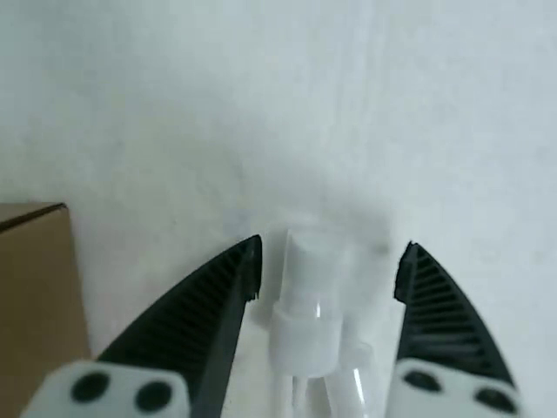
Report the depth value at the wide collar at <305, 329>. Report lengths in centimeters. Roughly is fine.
13 centimeters.
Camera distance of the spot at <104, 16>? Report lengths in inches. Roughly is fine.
5 inches.
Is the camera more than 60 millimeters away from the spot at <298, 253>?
Yep.
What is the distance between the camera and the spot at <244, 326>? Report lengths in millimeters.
145 millimeters.
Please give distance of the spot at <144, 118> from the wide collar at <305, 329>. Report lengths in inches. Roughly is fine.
3 inches.
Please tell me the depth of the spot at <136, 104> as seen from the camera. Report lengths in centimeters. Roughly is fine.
13 centimeters.
